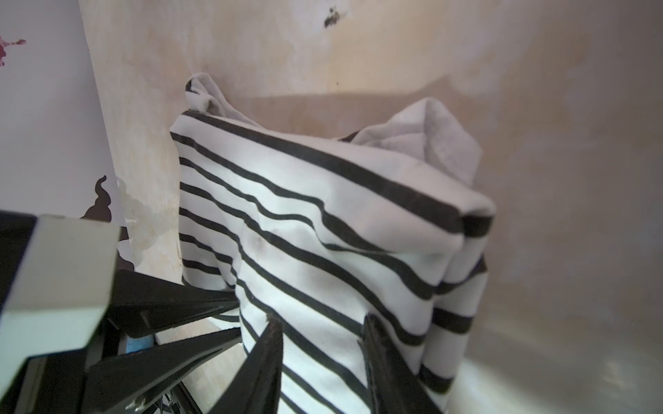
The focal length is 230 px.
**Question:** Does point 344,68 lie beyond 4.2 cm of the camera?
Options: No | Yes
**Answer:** Yes

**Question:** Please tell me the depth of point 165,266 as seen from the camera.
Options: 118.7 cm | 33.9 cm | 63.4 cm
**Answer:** 33.9 cm

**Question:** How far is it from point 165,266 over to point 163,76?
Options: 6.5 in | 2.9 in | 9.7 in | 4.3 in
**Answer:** 9.7 in

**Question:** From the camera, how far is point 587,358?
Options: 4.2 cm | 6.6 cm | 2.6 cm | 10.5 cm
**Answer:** 6.6 cm

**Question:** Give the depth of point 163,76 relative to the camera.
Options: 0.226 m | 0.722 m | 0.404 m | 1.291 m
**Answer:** 0.226 m

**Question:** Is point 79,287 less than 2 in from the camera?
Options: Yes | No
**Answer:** No

